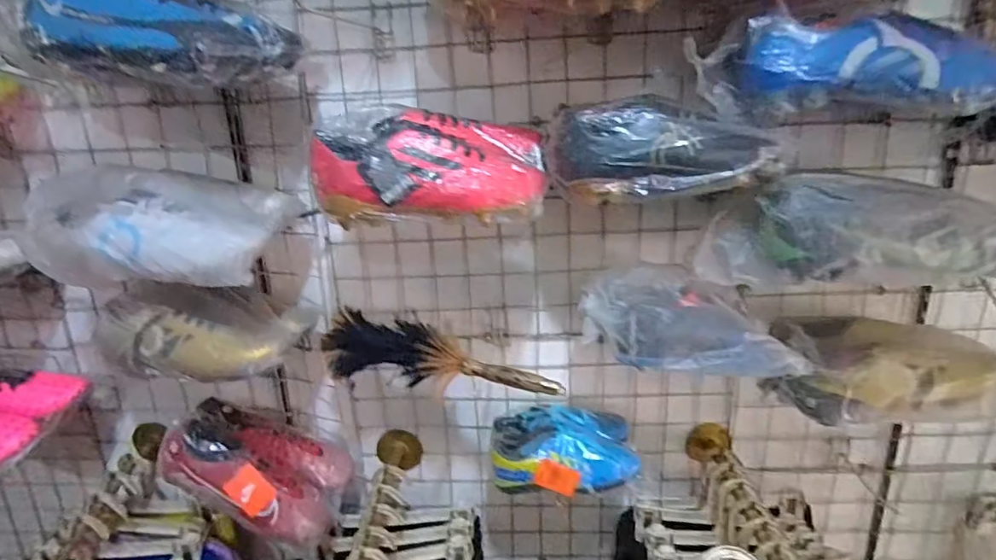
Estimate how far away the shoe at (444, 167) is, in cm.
58.0
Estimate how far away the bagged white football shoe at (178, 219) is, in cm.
61.1
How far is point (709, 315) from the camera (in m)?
0.58
